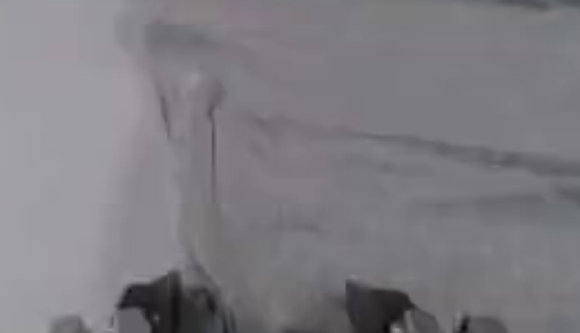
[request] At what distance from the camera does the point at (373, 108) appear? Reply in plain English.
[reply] The distance from the camera to the point at (373, 108) comes out to 34.9 cm.
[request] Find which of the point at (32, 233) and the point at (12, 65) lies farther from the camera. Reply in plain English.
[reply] Checking the point at (32, 233) against the point at (12, 65), the farther from the camera turns out to be the point at (12, 65).
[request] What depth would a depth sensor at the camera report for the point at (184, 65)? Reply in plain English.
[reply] Looking through the camera, the point at (184, 65) is about 35.4 cm away.
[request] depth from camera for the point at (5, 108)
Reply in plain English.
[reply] Looking through the camera, the point at (5, 108) is about 29.6 cm away.
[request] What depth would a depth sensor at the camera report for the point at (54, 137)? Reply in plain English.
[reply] The point at (54, 137) lies at roughly 28.8 cm from the camera.
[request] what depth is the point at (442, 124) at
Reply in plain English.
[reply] The point at (442, 124) sits 35.2 cm from the camera.
